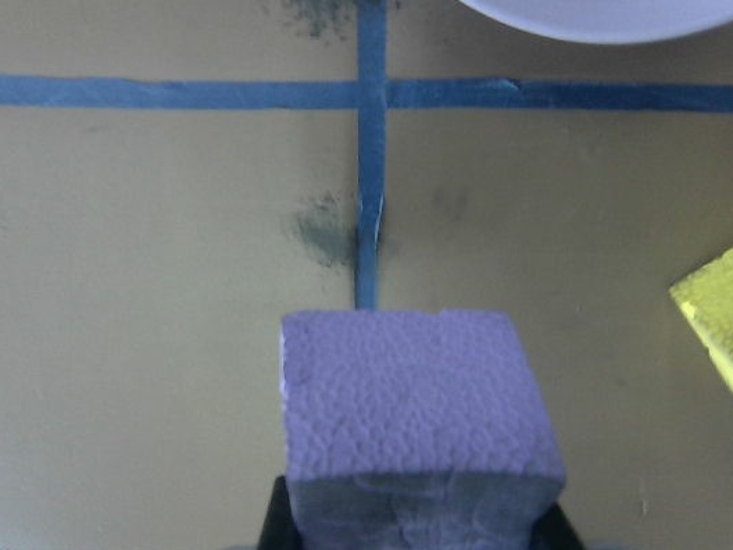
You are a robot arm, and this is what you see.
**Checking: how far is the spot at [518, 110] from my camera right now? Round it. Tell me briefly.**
Maybe 9 inches.

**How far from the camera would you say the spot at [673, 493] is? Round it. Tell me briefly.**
Maybe 12 inches.

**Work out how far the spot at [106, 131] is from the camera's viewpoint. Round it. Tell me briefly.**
Maybe 9 inches.

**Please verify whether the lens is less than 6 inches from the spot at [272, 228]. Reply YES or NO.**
NO

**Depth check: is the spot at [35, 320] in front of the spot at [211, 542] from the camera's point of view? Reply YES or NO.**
YES

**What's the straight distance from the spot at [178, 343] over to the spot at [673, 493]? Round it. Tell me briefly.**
Just about 10 inches.

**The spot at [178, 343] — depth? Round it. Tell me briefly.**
Roughly 11 inches.

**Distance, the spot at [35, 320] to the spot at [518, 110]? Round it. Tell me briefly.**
The distance is about 8 inches.

